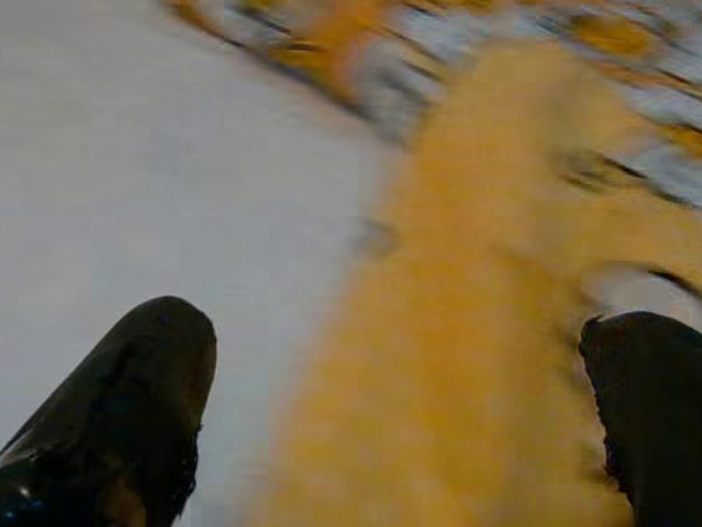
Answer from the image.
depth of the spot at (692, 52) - 25 in
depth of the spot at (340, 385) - 12 in
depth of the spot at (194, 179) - 17 in
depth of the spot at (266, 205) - 17 in
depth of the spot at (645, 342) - 3 in
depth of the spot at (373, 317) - 13 in
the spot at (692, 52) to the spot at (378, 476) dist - 24 in
